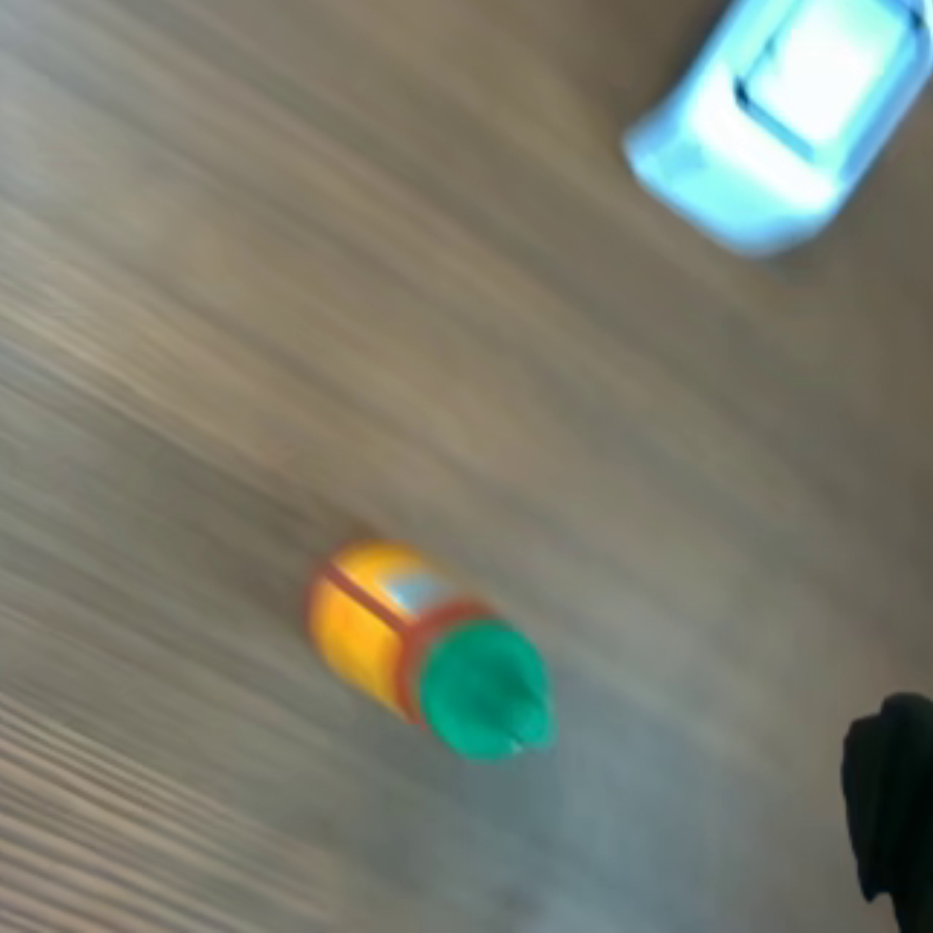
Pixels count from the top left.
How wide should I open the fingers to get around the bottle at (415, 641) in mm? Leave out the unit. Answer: 47
